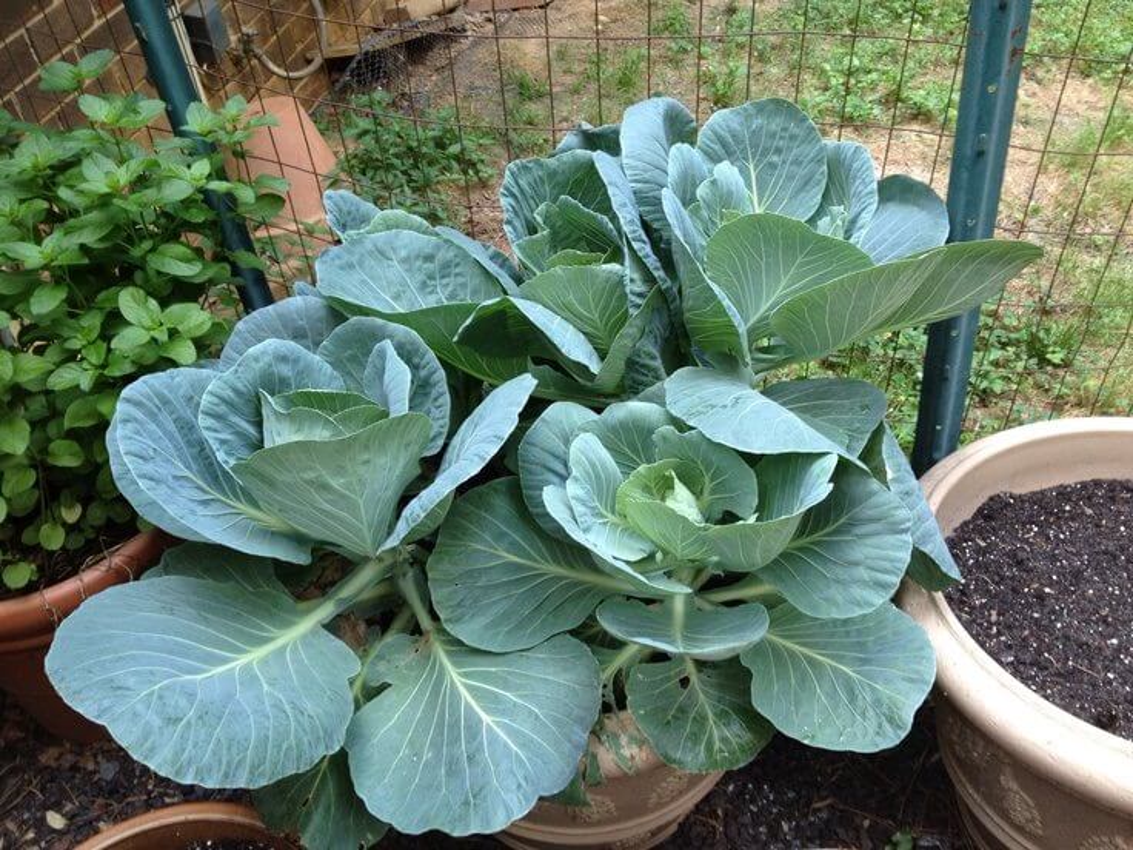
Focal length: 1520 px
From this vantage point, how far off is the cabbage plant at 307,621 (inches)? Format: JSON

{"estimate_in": 49.8}

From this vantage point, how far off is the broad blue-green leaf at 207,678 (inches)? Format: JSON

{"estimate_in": 45.9}

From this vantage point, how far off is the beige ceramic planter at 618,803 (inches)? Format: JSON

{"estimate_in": 51.6}

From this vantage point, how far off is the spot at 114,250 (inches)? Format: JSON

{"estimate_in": 57.5}

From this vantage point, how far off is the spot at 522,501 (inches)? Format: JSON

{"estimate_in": 51.0}

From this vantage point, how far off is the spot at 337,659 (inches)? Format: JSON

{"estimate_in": 48.2}

